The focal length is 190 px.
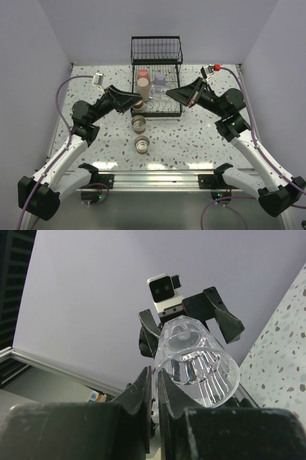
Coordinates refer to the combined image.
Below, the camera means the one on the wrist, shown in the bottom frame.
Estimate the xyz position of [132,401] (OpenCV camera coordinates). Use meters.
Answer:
(-0.010, 0.023, 0.079)

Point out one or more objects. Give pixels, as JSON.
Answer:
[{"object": "clear cup", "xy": [198, 361]}]

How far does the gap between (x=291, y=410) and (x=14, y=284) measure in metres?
3.20

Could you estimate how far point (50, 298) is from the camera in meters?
0.74

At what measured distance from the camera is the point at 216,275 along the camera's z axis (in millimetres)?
699

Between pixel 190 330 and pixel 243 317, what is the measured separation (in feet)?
2.23

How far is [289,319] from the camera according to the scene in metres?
0.62

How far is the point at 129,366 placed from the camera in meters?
0.84

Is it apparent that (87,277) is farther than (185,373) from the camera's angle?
Yes

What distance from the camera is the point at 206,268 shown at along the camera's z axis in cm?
69.1

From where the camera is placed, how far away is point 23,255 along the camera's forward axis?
2.46 meters

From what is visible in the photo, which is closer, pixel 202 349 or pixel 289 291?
pixel 202 349

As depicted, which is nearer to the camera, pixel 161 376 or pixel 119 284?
pixel 161 376

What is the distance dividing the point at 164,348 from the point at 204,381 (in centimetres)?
4.4

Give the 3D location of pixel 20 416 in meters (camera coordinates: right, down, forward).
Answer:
(-0.024, 0.012, 0.032)

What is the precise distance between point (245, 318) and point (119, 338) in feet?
1.71

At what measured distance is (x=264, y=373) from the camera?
63.6 centimetres

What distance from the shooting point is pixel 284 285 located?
0.70m
